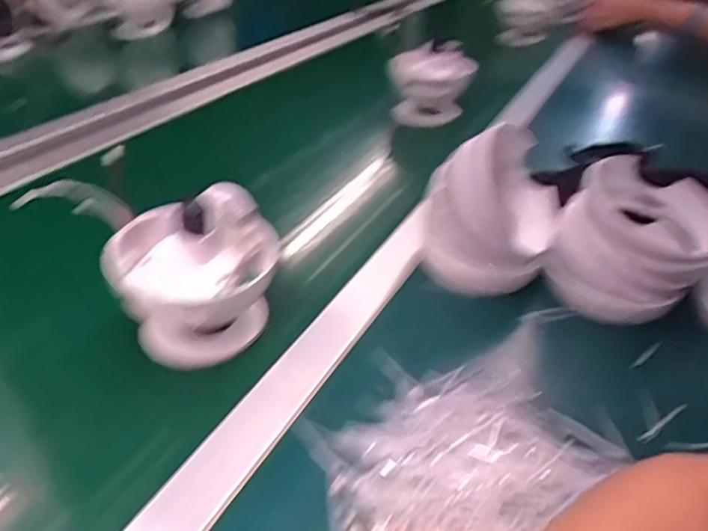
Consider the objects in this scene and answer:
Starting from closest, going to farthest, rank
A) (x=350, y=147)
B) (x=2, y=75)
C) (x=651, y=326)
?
1. (x=651, y=326)
2. (x=350, y=147)
3. (x=2, y=75)

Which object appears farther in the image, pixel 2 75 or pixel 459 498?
pixel 2 75

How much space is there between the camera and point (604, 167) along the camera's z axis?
51.8 centimetres

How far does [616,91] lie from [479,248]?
0.973m

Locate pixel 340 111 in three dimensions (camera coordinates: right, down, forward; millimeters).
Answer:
(-20, -239, 889)

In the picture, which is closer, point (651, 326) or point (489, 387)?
point (489, 387)

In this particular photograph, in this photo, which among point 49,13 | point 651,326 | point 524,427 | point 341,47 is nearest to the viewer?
point 524,427

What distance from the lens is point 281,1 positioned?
1.363 metres

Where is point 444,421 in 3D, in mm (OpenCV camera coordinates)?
(62, 107, 393)

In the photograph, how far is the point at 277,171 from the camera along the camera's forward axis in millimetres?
910

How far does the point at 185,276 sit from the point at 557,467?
0.281m

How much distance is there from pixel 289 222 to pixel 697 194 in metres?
0.608

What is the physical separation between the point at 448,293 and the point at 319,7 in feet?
3.475

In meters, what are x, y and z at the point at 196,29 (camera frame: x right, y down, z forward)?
(-0.390, -0.584, 1.421)

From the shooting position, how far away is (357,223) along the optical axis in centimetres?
86.5

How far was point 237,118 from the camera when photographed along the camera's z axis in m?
0.869

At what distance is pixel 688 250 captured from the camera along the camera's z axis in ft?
1.847

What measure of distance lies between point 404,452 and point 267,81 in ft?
2.135

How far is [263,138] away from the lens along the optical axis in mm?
888

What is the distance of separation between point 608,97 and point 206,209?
1.171 meters

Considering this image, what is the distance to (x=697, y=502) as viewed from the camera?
0.249 meters

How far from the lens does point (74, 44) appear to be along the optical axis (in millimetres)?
1272

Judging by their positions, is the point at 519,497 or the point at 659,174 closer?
the point at 519,497
